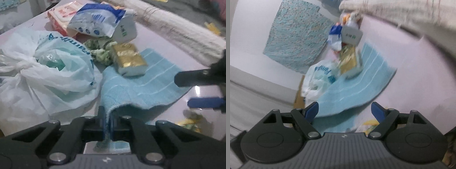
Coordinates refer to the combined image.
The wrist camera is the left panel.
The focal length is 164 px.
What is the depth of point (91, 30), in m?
0.36
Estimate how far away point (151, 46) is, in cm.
36.5
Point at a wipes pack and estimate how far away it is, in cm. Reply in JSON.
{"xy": [63, 14], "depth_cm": 45.4}
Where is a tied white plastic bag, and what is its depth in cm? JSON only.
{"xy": [43, 75], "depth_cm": 22.6}
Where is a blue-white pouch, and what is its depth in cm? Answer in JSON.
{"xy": [98, 21], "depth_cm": 34.2}
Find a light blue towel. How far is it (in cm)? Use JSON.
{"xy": [140, 84], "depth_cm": 27.6}
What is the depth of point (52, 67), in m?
0.25
